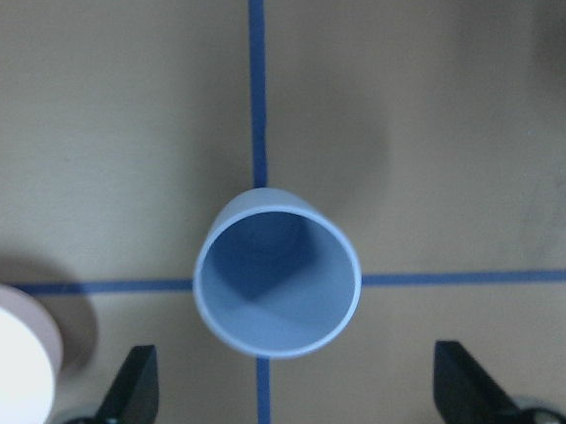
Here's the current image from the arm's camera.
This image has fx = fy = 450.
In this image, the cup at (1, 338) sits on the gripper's left.
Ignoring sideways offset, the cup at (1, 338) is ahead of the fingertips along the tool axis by 0.154 meters.
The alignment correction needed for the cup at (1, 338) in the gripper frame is 0.196 meters left and 0.066 meters down.
